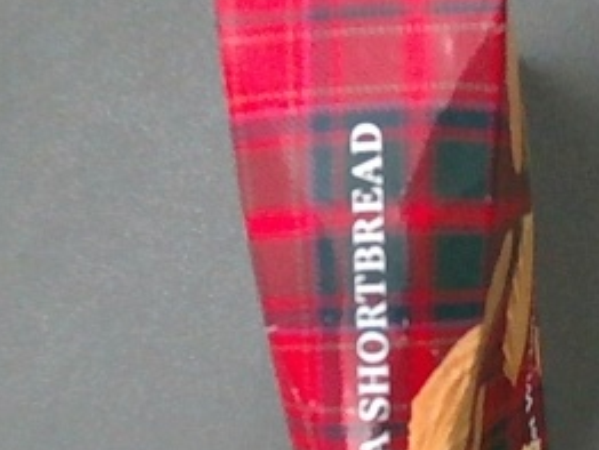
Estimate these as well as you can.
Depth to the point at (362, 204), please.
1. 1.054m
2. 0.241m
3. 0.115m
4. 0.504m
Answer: 3.
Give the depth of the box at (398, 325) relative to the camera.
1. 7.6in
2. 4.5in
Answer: 2.
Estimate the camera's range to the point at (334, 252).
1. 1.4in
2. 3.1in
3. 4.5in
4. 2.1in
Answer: 3.
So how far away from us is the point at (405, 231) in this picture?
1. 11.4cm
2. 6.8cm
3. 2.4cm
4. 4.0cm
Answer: 1.
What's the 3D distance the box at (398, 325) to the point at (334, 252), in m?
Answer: 0.012m
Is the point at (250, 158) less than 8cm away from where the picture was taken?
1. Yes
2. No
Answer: 2.
